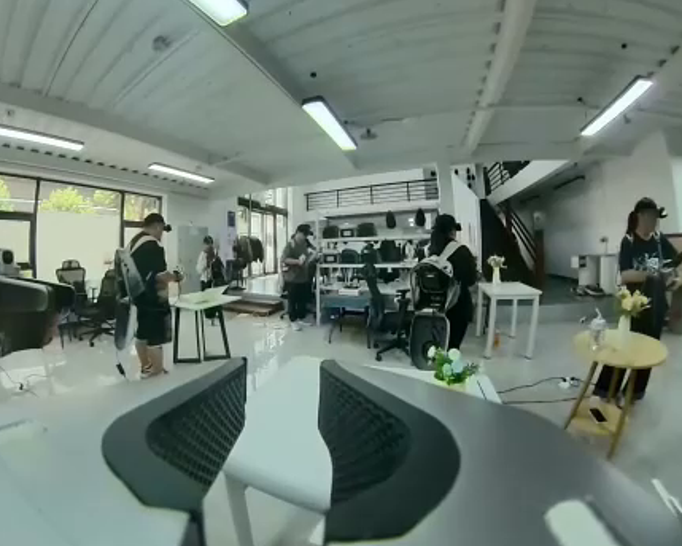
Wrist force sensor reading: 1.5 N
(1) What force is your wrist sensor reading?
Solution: 1.5 N
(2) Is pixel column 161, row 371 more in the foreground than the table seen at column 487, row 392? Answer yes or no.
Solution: No.
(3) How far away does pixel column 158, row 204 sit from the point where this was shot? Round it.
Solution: 14 feet.
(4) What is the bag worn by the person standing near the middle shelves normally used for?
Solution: Carrying things on the back
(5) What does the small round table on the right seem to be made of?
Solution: Light-coloured wood
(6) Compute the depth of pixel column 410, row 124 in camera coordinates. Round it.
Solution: 9 feet.
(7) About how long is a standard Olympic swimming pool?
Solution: 50 metres
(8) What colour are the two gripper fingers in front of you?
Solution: The gripper fingers are black.
